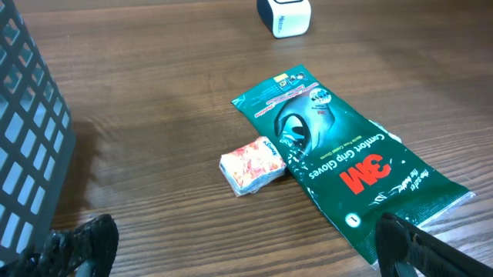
how much left or right till im lined up with the package located at (252, 165)
Measure in millimetres. Answer in a sentence. Answer: The TCP must translate sideways to align with the package located at (252, 165), by 6 millimeters right.
With 100 millimeters more along my pointing direction, would I still be short of the package located at (252, 165)? Answer: yes
